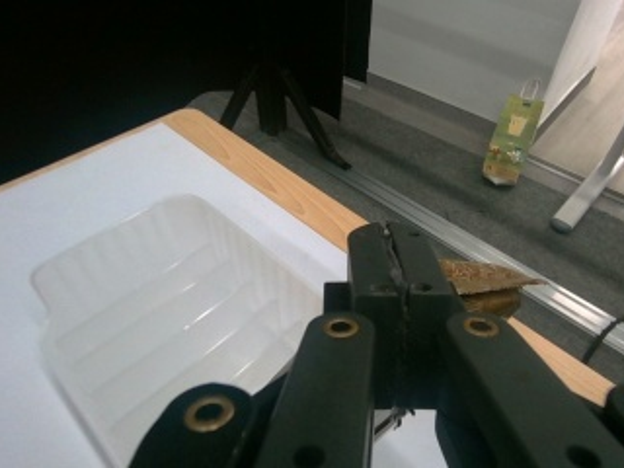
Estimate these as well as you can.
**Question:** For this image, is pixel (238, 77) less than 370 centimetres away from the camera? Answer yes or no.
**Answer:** Yes.

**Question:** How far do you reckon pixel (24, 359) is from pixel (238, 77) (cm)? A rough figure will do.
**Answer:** That's roughly 135 centimetres.

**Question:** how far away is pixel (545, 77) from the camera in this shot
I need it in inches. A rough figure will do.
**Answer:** Looks like 55 inches.

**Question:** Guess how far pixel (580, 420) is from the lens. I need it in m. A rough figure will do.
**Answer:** The depth is 0.05 metres.

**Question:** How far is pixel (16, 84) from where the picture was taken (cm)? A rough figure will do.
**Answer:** Roughly 99 centimetres.

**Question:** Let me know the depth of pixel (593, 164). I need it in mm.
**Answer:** About 1548 millimetres from the camera.

